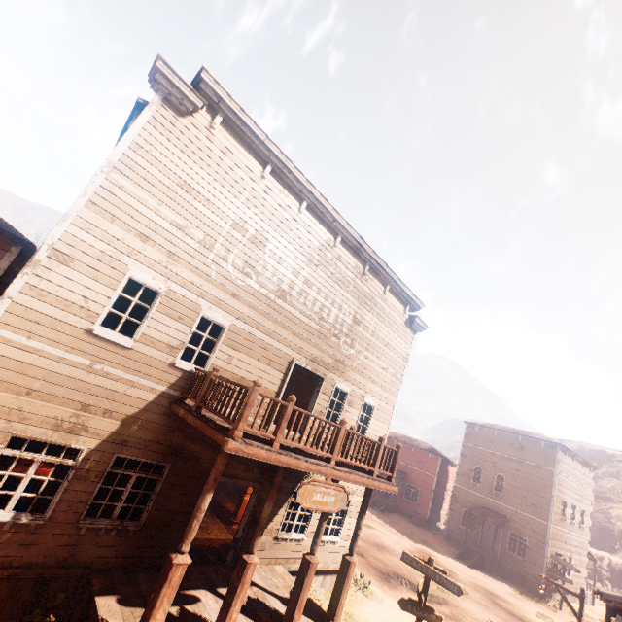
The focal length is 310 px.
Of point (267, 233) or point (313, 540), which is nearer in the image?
point (313, 540)

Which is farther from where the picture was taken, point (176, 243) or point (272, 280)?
point (272, 280)

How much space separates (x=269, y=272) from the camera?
10.1 m

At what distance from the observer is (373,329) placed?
13.7m

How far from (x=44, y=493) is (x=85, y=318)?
3750mm

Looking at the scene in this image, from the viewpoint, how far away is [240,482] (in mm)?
9289

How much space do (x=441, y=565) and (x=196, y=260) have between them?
84.4ft

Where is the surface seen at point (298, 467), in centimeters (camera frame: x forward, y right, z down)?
(669, -26, 338)

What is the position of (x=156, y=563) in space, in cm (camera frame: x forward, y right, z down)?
(788, -390, 639)

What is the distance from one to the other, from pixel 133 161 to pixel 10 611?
32.2 ft

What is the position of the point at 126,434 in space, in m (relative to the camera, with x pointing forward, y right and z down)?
(7.41, -4.39, 2.95)

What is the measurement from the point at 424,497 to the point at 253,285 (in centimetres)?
3250

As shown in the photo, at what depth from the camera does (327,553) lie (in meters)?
11.9

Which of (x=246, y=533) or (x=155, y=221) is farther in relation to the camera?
(x=246, y=533)

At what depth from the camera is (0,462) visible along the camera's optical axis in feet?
20.1

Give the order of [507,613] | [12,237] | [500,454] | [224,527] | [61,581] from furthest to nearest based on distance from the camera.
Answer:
[500,454]
[507,613]
[224,527]
[12,237]
[61,581]

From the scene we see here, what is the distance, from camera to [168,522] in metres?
8.06

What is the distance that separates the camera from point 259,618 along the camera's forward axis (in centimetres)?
750

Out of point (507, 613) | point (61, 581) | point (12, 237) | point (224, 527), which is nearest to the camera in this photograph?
point (61, 581)

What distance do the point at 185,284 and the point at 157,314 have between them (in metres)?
1.04

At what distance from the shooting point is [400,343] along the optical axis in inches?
596

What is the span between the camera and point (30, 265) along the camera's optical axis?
20.5 feet

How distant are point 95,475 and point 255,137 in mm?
9824
